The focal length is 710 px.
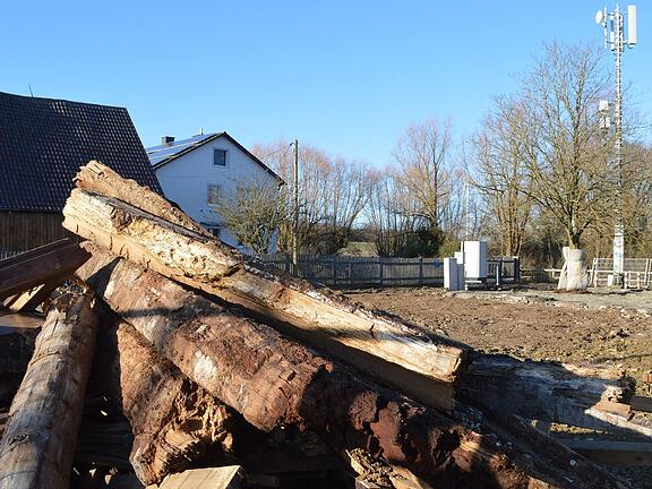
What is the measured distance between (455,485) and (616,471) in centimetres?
318

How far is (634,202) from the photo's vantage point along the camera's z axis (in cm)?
3046

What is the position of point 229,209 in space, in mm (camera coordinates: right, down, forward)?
(-4687, -1675, 34581)

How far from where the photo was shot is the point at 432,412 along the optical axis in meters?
3.29

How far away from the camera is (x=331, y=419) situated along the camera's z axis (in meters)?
3.20

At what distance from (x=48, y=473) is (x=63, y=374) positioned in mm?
894

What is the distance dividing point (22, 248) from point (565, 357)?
1960 cm

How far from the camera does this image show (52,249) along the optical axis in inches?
217

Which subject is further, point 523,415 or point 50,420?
point 523,415

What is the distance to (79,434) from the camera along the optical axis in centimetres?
415

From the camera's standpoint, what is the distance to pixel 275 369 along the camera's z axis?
3.40m

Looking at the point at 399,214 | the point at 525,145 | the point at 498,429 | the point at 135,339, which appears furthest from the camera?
the point at 399,214

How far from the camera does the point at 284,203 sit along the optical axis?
35042 millimetres

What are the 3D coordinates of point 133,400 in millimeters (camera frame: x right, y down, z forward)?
(-1083, 874, 4023)

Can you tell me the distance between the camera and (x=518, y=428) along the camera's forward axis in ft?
12.9

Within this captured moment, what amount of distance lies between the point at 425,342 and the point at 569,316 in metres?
14.6

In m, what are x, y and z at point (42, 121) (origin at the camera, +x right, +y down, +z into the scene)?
(-10.69, -4.64, 27.17)

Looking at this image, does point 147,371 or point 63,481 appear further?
point 147,371

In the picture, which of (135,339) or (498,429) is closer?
(498,429)

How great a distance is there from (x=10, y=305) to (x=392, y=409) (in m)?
4.59

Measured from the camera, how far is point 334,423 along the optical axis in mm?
3216

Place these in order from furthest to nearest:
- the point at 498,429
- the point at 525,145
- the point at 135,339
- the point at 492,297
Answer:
the point at 525,145 > the point at 492,297 > the point at 135,339 > the point at 498,429

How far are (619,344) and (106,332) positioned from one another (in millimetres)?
9830
